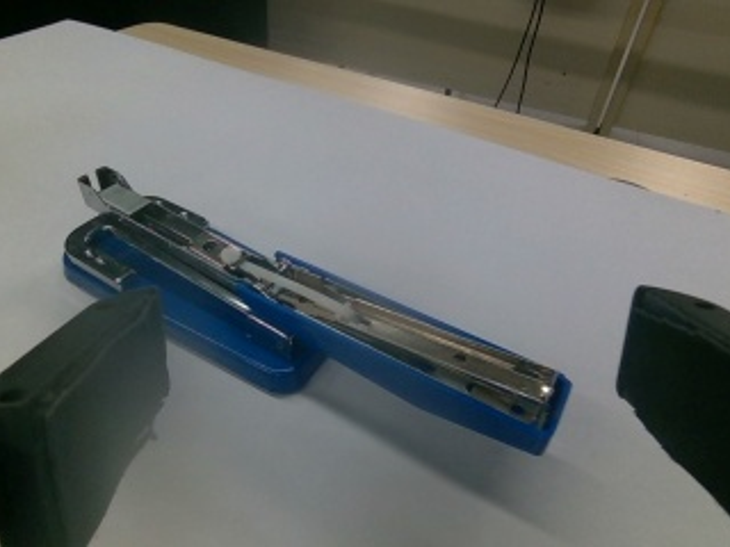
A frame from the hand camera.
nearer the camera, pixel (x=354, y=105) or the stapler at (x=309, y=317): stapler at (x=309, y=317)
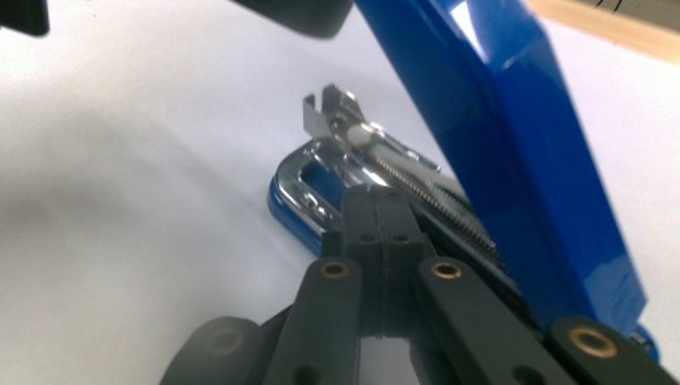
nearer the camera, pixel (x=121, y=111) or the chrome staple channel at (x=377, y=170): chrome staple channel at (x=377, y=170)
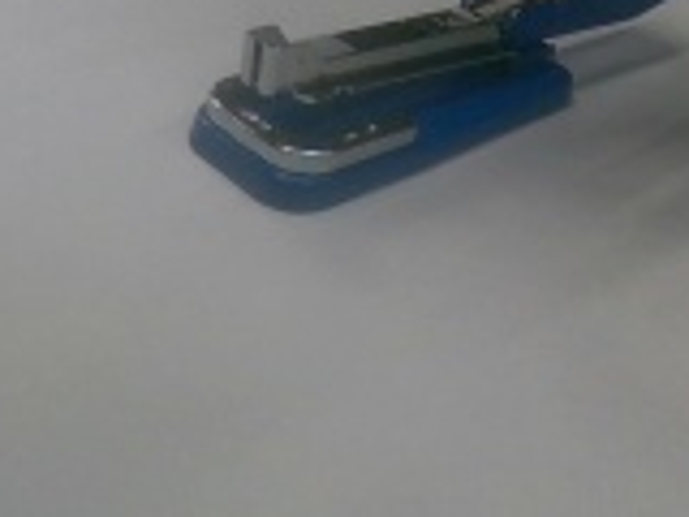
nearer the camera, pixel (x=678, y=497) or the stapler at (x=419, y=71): pixel (x=678, y=497)
